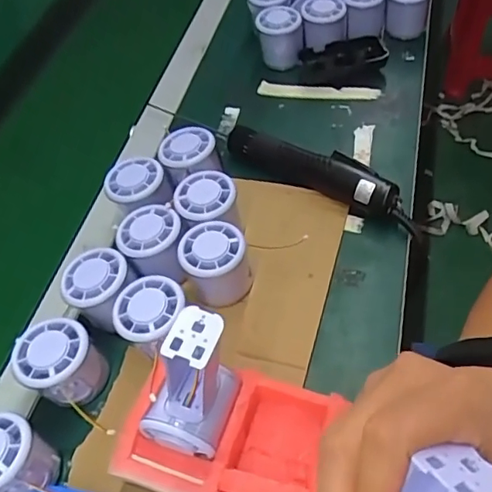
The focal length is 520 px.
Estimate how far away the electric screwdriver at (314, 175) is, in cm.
54.0
